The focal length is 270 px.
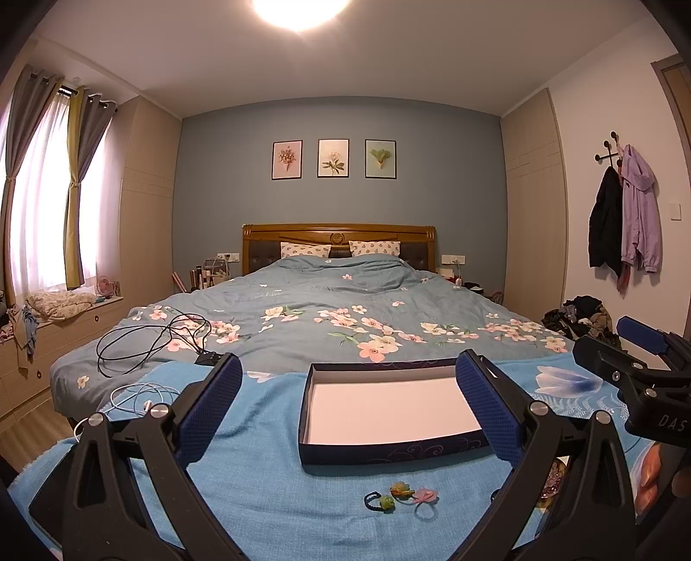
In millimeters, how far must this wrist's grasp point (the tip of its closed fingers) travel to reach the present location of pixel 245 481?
197

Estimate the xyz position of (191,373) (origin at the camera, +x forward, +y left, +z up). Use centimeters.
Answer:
(37.7, 26.9, -16.3)

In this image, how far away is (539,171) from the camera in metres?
1.781

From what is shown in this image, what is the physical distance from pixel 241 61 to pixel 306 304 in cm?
207.1

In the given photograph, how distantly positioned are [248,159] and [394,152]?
1444mm

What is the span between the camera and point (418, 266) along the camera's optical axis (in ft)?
7.700

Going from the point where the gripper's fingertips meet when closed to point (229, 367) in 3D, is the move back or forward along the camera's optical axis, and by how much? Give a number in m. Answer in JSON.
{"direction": "back", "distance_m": 0.033}

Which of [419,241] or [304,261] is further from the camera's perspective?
[419,241]

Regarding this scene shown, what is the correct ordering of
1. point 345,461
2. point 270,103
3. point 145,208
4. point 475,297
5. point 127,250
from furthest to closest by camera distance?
point 270,103
point 145,208
point 127,250
point 475,297
point 345,461

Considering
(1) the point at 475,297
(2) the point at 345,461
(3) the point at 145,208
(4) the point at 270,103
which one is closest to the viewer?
(2) the point at 345,461

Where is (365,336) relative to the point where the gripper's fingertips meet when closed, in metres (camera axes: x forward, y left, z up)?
(0.582, -0.045, -0.124)

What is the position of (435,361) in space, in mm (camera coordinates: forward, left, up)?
(414, -146, -139)

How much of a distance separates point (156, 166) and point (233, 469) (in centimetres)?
291.8

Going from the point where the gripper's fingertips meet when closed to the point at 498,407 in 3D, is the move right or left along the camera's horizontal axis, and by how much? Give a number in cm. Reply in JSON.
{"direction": "right", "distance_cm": 5.0}

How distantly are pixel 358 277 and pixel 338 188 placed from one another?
97.8 centimetres

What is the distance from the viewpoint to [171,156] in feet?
7.316

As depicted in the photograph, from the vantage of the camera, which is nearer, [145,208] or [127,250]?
[127,250]

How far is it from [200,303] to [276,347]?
2.328 ft

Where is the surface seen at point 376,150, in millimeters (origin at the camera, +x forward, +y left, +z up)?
(2336, -270, 1224)

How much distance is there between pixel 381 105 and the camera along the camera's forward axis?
7.431 ft

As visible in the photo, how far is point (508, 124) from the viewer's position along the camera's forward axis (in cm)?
211.5

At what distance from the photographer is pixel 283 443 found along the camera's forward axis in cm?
25.2

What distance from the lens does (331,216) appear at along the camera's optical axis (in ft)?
7.979

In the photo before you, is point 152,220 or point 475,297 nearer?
point 475,297

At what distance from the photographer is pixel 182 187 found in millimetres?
2392

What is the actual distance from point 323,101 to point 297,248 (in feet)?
5.106

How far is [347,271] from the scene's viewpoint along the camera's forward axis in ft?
6.574
